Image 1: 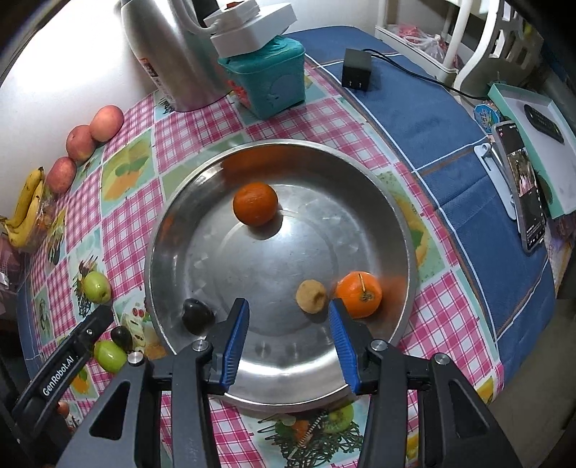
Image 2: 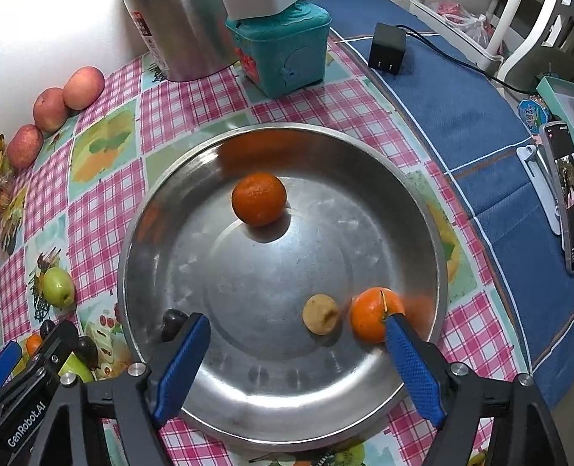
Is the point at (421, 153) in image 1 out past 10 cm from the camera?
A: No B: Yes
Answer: B: Yes
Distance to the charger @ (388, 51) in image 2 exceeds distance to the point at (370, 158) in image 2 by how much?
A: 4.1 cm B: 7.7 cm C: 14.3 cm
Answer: A: 4.1 cm
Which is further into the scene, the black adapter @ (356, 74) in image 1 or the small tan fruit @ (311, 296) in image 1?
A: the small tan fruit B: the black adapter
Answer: B: the black adapter
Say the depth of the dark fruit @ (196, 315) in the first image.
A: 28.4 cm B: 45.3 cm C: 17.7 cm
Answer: C: 17.7 cm
